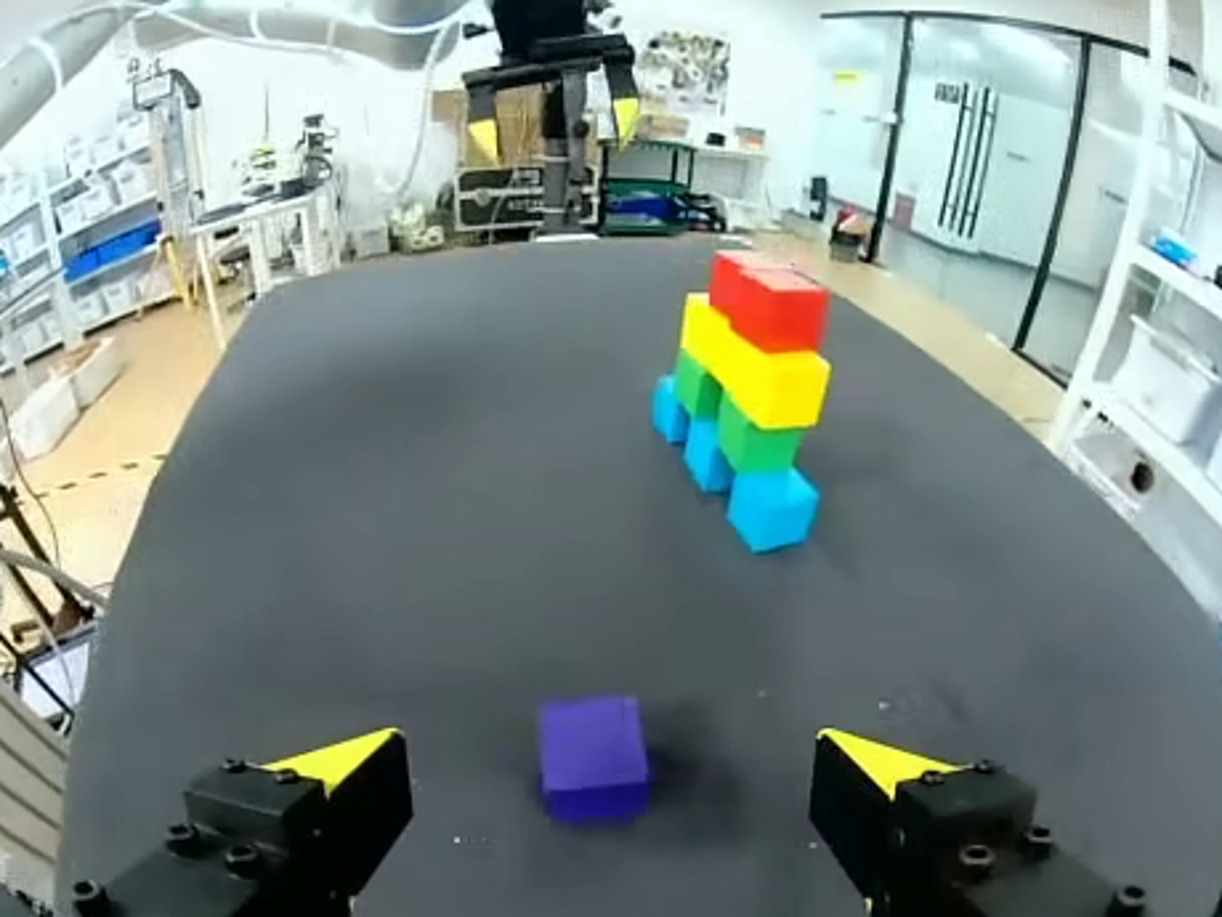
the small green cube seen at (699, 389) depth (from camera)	11.1 in
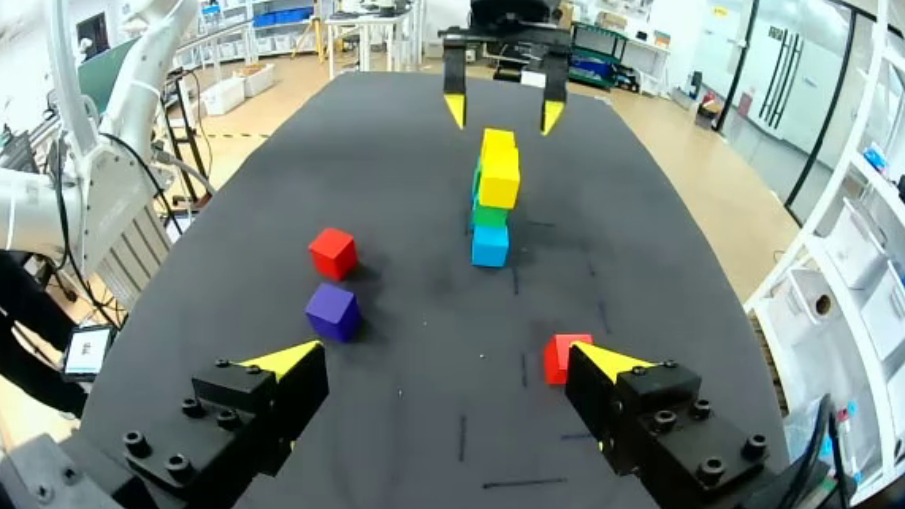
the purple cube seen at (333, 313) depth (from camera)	8.9 in
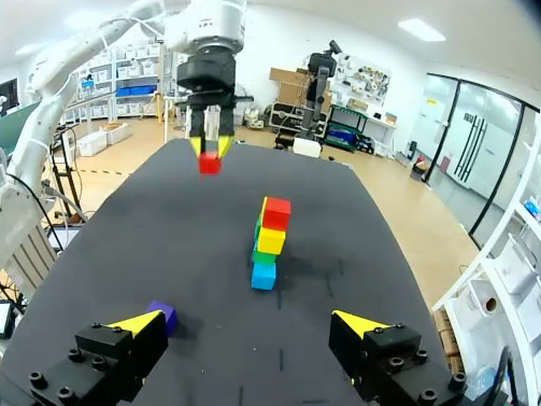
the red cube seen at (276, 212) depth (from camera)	10.8 in
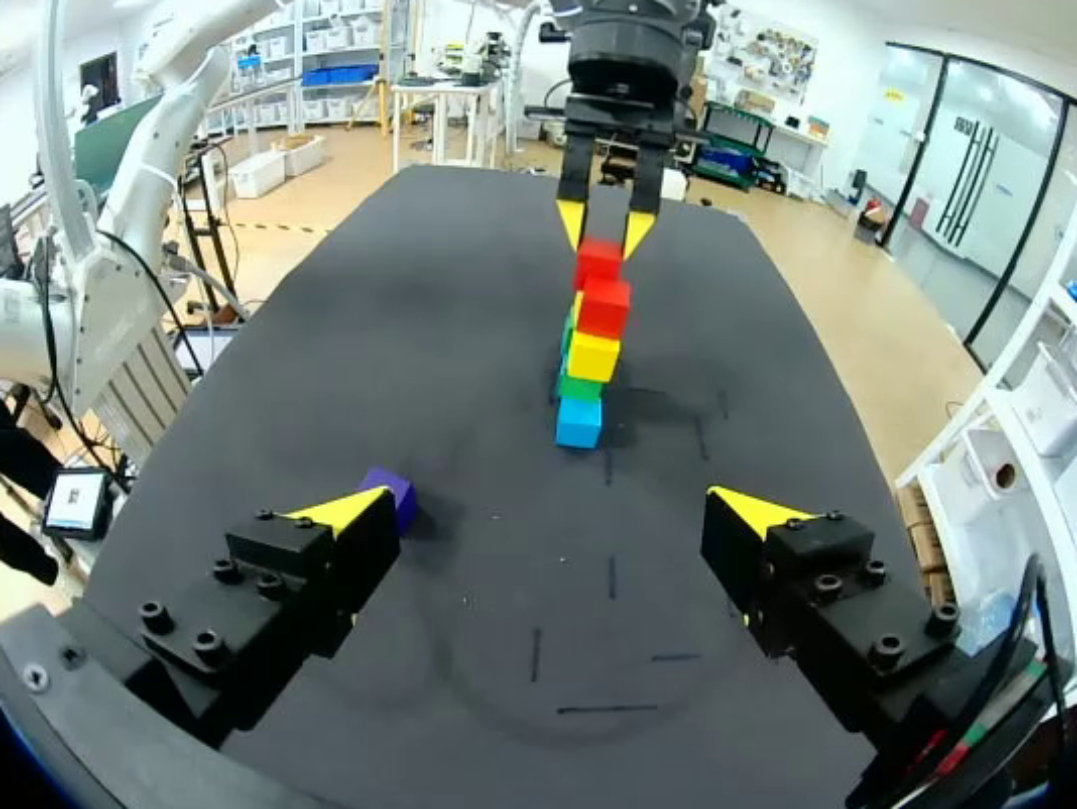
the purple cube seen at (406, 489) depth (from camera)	9.4 in
